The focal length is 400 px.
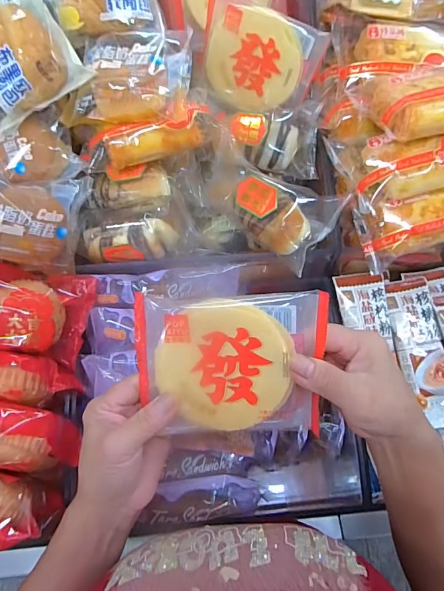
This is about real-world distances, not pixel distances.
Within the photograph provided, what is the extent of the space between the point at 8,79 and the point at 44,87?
0.030 m

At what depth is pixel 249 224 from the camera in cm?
42.4

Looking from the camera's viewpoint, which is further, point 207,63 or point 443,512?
point 207,63

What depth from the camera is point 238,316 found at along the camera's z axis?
0.294 m

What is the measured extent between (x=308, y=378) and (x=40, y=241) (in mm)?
272

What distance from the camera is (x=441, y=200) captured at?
394mm

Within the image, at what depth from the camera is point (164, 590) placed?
272 millimetres

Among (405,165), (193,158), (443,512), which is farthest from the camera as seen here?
(193,158)

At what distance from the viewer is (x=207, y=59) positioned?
458 millimetres

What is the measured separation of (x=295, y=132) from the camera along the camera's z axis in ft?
1.476

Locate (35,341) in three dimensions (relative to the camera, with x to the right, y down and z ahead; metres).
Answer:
(-0.180, 0.043, 0.386)

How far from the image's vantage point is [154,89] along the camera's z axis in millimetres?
373

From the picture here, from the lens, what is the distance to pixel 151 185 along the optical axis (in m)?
0.427

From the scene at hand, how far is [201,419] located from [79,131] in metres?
0.347

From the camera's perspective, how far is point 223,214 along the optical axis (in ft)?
1.505

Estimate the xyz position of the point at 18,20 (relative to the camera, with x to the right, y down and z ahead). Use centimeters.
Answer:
(-18.3, -24.9, 34.7)

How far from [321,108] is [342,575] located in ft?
1.388

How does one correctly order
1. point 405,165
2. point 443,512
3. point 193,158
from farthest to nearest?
point 193,158 > point 405,165 > point 443,512

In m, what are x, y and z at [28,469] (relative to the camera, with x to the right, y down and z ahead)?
(-0.171, 0.153, 0.358)

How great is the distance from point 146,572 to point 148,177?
352 millimetres

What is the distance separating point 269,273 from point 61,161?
265mm

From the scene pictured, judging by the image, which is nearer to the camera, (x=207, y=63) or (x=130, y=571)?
(x=130, y=571)

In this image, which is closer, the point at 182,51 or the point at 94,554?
the point at 94,554
